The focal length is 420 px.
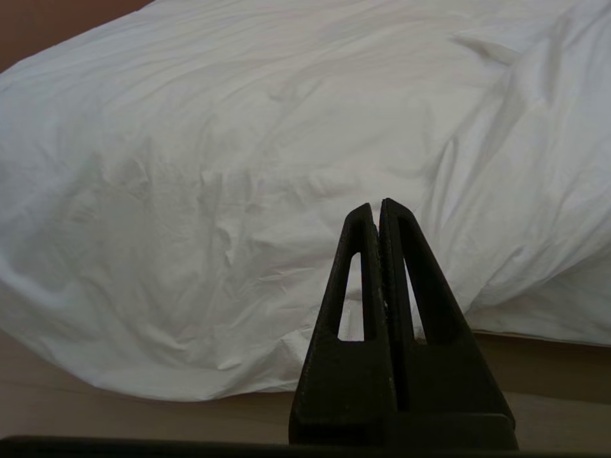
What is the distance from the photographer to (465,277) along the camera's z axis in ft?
1.374

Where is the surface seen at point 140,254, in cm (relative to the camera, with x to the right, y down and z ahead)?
(-22.7, 3.5, 59.7)

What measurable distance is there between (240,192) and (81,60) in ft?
1.331

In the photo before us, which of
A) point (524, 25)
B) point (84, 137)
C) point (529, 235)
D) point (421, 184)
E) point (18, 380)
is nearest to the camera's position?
point (529, 235)

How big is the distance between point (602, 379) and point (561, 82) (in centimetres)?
67.9

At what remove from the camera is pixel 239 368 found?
0.550m

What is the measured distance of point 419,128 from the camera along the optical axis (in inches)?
19.77

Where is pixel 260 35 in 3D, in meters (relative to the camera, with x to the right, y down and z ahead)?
(-0.080, -0.356, 0.773)

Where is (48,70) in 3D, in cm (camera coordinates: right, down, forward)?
(-40.3, -25.1, 69.1)

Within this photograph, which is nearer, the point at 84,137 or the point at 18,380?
the point at 84,137

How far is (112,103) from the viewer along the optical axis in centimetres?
60.5

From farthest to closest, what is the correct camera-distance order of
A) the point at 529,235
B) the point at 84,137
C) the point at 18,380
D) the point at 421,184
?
1. the point at 18,380
2. the point at 84,137
3. the point at 421,184
4. the point at 529,235

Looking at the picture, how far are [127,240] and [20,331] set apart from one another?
279 mm

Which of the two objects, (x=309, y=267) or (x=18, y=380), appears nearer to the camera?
(x=309, y=267)

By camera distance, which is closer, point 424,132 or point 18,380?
point 424,132

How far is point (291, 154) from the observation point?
1.702 ft

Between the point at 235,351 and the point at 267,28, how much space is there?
0.594 m

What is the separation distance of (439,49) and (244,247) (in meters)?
0.456

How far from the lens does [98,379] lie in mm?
694

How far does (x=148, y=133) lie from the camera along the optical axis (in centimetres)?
56.9

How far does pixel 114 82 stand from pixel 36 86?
0.122 m

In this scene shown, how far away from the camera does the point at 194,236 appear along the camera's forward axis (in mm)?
560

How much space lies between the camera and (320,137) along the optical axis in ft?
1.710
